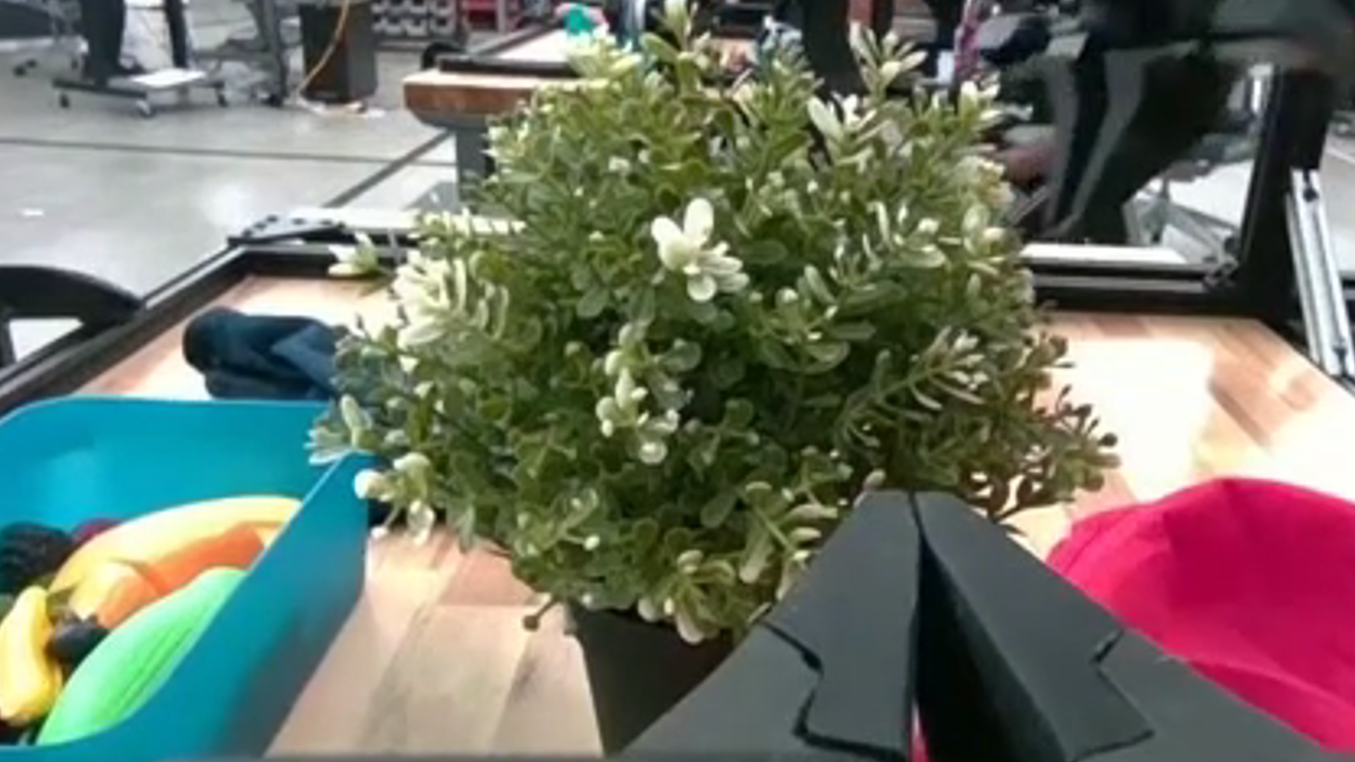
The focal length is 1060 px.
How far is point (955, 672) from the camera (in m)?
0.083
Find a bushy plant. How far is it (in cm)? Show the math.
Position in the image: (734, 343)
Endpoints: (373, 451), (1005, 197)
Span in pixels = √((1005 - 373)² + (451 - 197)²) = 681 px
Physical span ≈ 15.3 cm
Distance = focal length × physical span / span in pixels = 1060 × 15.3 / 681 = 23.8 cm
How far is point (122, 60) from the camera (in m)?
4.877
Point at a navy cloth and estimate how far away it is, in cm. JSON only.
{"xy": [255, 353], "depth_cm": 53.9}
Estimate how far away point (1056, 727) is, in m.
0.062
